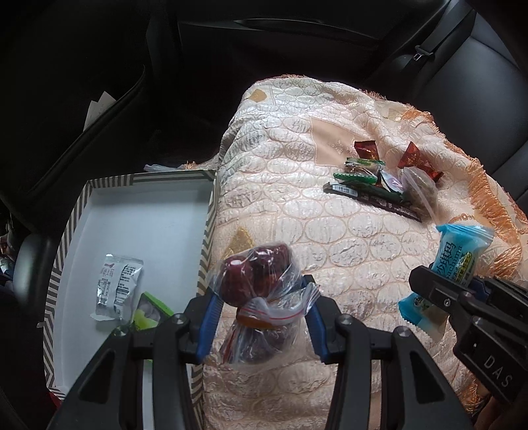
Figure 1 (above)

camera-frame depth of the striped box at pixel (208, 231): Somewhere near 19.7 cm.
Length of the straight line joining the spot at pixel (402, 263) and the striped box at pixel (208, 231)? Somewhere around 20.7 cm.
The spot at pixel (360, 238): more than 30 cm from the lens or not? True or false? false
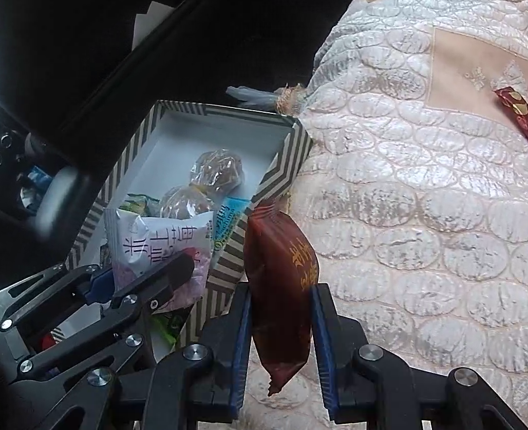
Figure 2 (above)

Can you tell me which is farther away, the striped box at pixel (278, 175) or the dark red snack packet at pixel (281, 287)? Probably the striped box.
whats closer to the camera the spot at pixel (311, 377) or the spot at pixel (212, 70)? Closer: the spot at pixel (311, 377)
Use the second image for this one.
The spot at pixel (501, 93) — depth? The camera is 21.9 cm from the spot at pixel (501, 93).
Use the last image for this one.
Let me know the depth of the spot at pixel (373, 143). Its depth is about 23.5 cm.
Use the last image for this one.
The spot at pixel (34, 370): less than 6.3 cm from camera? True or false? false
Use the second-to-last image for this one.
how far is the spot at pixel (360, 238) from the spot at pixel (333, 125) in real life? About 22.4 cm.
